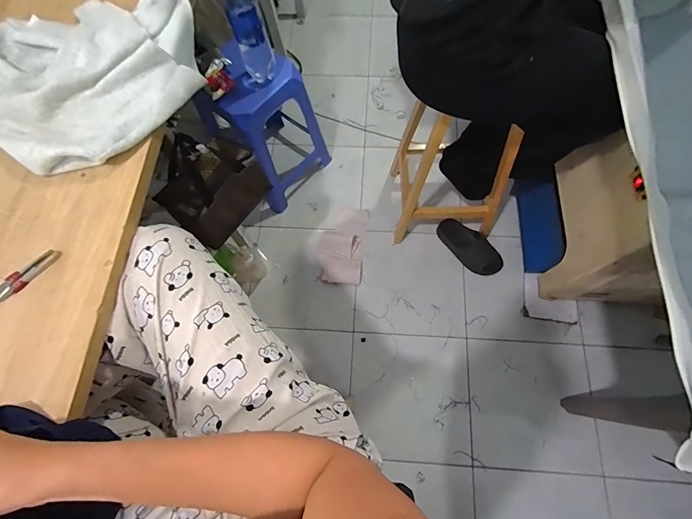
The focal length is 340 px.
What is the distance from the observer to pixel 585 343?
1156 millimetres

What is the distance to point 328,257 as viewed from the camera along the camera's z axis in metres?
1.317

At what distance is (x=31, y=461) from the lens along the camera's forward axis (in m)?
0.252

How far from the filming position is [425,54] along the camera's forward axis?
0.646 metres

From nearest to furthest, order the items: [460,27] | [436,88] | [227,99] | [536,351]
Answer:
[460,27] < [436,88] < [227,99] < [536,351]

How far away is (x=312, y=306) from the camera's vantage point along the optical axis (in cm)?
127.1

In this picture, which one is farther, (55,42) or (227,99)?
(227,99)

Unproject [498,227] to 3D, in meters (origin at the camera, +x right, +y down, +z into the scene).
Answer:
(0.594, -0.121, 1.315)

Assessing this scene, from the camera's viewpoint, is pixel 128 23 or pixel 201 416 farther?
pixel 128 23

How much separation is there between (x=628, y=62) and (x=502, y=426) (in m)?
1.012

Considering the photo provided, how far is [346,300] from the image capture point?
1.265 meters

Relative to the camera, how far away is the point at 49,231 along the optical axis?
0.516m

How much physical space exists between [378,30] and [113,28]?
4.458 feet

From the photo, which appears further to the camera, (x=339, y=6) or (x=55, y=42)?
(x=339, y=6)

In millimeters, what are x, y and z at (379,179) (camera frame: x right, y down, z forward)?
(142, -326, 1426)

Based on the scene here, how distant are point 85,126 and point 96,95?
0.058 m

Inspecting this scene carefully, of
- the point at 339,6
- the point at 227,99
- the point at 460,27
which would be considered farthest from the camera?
the point at 339,6

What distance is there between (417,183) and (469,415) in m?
0.768

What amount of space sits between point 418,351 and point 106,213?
0.977 m

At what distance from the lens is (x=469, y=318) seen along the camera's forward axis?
1207 mm

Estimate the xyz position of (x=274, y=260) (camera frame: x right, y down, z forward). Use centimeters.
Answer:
(-27.6, 0.9, 134.2)

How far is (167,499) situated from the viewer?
0.901 feet

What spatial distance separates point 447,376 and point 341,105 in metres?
1.226
